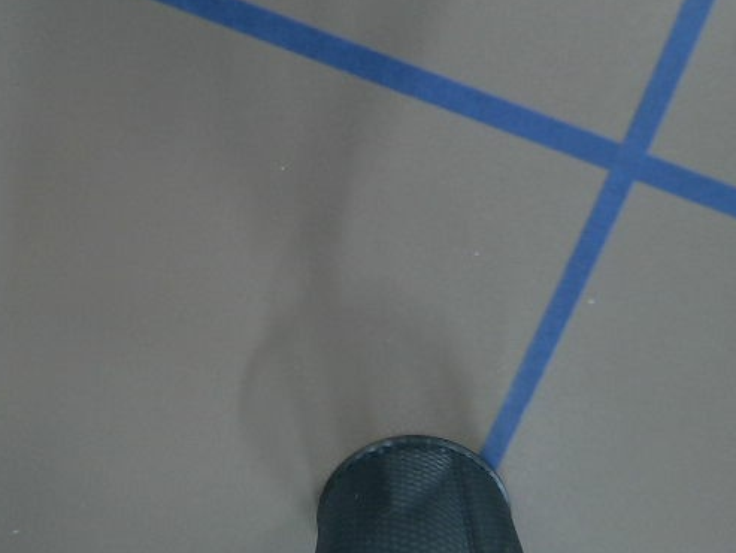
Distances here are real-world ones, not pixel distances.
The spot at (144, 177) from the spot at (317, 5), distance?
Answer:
approximately 8.8 centimetres
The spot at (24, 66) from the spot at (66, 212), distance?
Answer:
approximately 5.3 centimetres
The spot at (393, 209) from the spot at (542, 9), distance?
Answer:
approximately 8.5 centimetres
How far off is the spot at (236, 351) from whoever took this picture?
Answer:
approximately 27.6 centimetres
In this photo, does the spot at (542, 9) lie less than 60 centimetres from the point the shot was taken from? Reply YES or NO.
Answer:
YES
